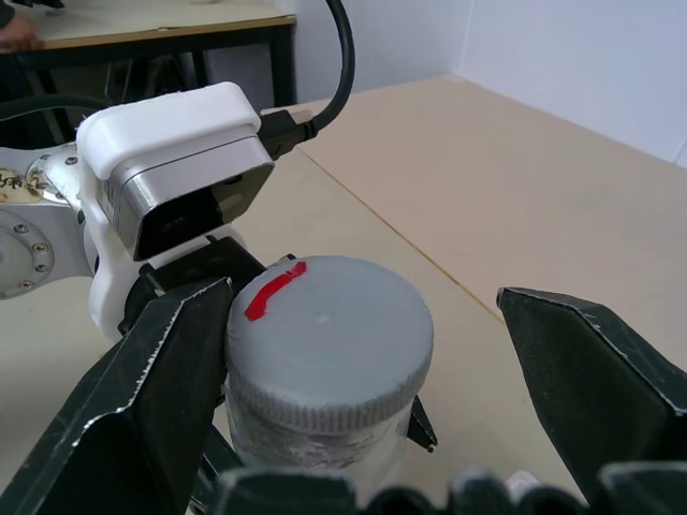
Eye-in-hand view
How far from the camera would you say the surface at (74, 244) is?
1) 91 millimeters 2) 197 millimeters 3) 134 millimeters
2
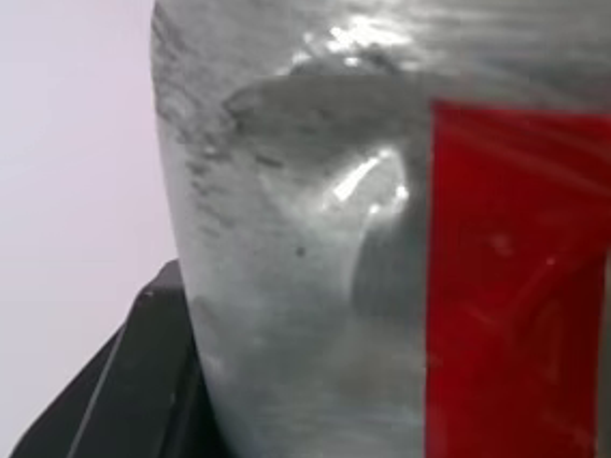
How far from the camera would you say the surface at (207, 358) is?
1) 36 millimeters 2) 66 millimeters
2
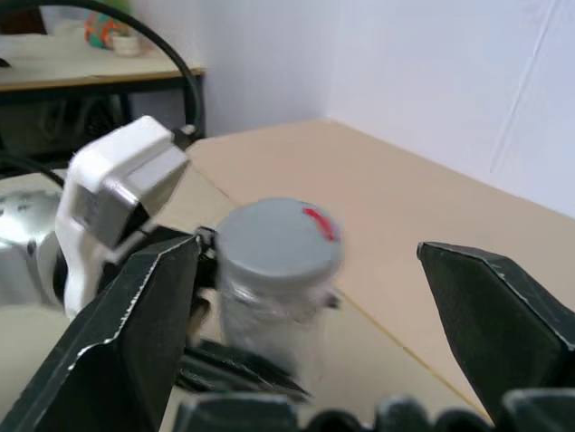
How far from the camera would you say the surface at (517, 303) is?
1) 34 millimeters 2) 66 millimeters 3) 126 millimeters
2
